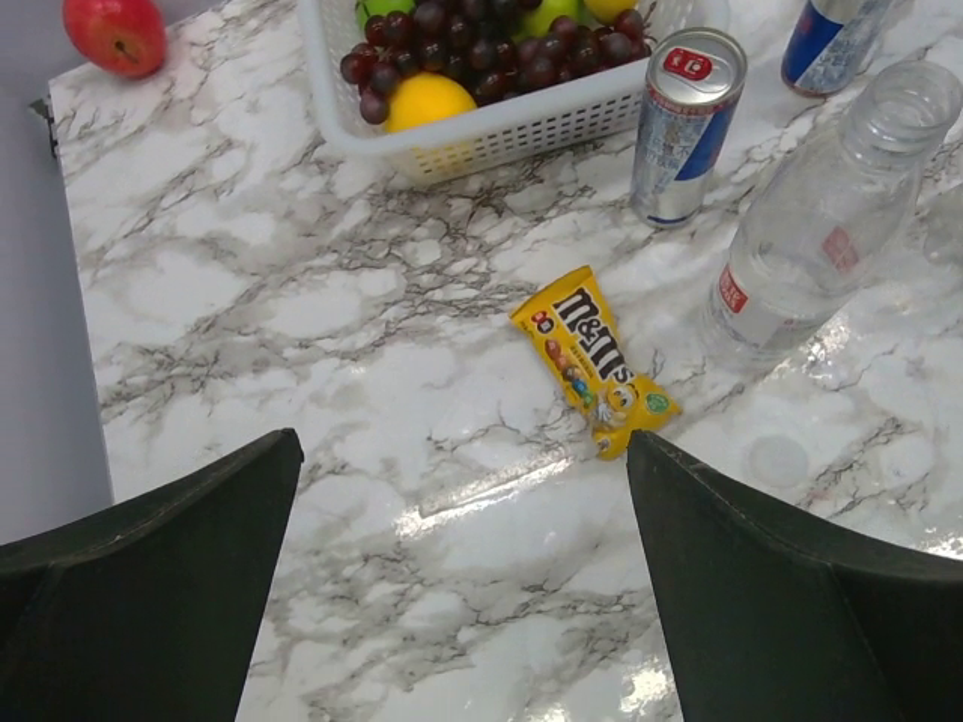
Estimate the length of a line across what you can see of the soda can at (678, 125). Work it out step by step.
Real size ≈ 4.9 cm
Edge pixels: (642, 113), (723, 141)
Apparent size = √((723 − 642)² + (141 − 113)²) = 86 px
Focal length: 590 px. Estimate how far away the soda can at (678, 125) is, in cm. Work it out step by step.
Depth = focal length × real size ÷ apparent size = 590 × 4.9 ÷ 86 = 33.6 cm
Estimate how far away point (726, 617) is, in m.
0.089
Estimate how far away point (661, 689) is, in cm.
35.4
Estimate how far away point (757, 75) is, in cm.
45.3
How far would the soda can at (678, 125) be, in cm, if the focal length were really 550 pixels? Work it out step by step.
Depth = focal length × real size ÷ apparent size = 550 × 4.9 ÷ 86 = 31.3 cm
